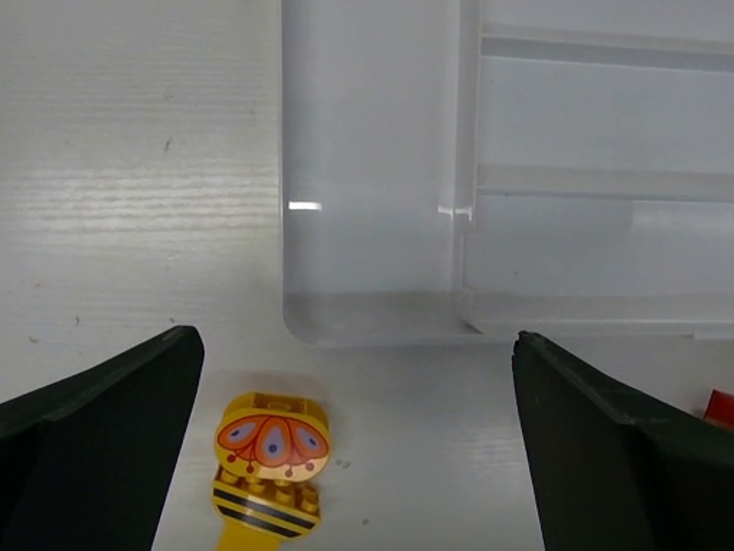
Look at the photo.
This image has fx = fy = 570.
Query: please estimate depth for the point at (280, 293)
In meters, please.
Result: 0.328 meters
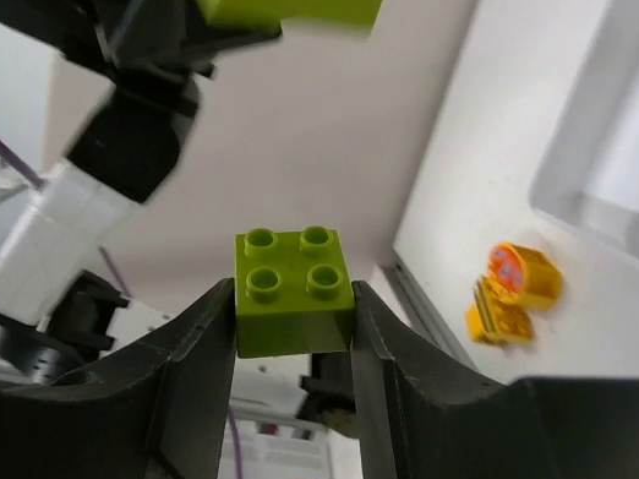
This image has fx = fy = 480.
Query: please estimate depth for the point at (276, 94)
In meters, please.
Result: 0.691 meters
